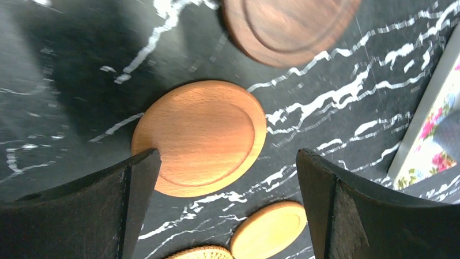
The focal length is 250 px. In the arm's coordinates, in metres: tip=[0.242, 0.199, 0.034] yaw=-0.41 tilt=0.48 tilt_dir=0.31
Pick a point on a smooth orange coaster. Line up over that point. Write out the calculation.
Smooth orange coaster: pixel (198, 137)
Where the gripper would land: (216, 137)
Offset right in the picture ~ -0.012 m
Offset up in the picture ~ 0.003 m
Picture right, in the arm's axes = (cos(yaw), sin(yaw)) = (cos(-0.41), sin(-0.41)) = (0.917, -0.399)
Picture up, in the arm's axes = (-sin(yaw), cos(yaw)) = (0.399, 0.917)
Move = offset right * picture right + offset up * picture up = -0.012 * (0.917, -0.399) + 0.003 * (0.399, 0.917) = (-0.010, 0.008) m
Goal = tip + move = (0.242, 0.199) + (-0.010, 0.008) = (0.232, 0.207) m
Distance to move = sqrt((-0.010)**2 + 0.008**2) = 0.013 m
Lined up before the move (within 0.02 m)? 0.013 < 0.02, so yes
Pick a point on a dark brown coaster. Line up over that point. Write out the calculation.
Dark brown coaster: pixel (293, 17)
Where the gripper would land: (216, 137)
Offset right in the picture ~ 0.048 m
Offset up in the picture ~ 0.071 m
Picture right, in the arm's axes = (cos(yaw), sin(yaw)) = (cos(-0.41), sin(-0.41)) = (0.917, -0.399)
Picture up, in the arm's axes = (-sin(yaw), cos(yaw)) = (0.399, 0.917)
Move = offset right * picture right + offset up * picture up = 0.048 * (0.917, -0.399) + 0.071 * (0.399, 0.917) = (0.072, 0.046) m
Goal = tip + move = (0.242, 0.199) + (0.072, 0.046) = (0.314, 0.245) m
Distance to move = sqrt(0.072**2 + 0.046**2) = 0.085 m
Lined up before the move (within 0.02 m)? 0.085 >= 0.02, so no
